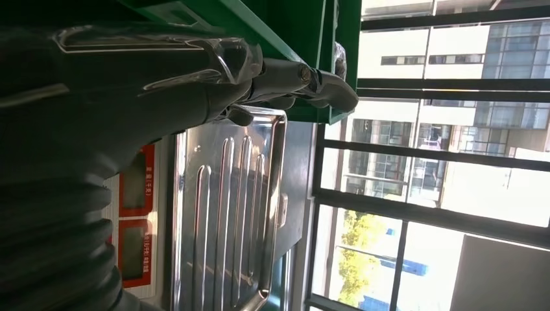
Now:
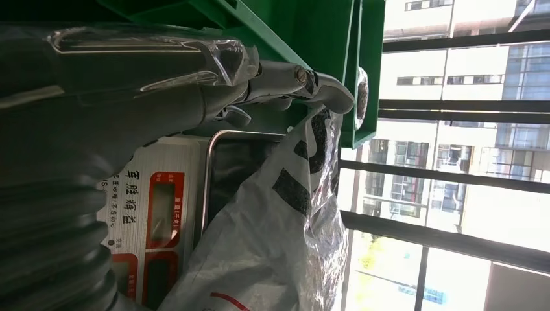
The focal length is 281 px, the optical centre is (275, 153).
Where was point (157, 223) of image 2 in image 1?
[129, 192]
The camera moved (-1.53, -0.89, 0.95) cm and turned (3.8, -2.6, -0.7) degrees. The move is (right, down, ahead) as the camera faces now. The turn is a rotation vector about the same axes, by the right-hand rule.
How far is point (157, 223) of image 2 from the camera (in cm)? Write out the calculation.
Match in image 1: (129, 192)
Lens distortion: small
Corrected for the turn = (129, 192) rotated by (-3.8, 2.6, 0.7) degrees = (143, 208)
Disparity in y = 208 - 223 = -15 px
Pixels from centre = 208 - 153 = 55 px
Depth = (focal length × move down - pixels from centre × move ahead) / disparity = (281 × (-0.89) - 55 × 0.95) / (-15) = (-250.09 - 52.25) / (-15) = -302.34 / (-15) = 20.2 cm
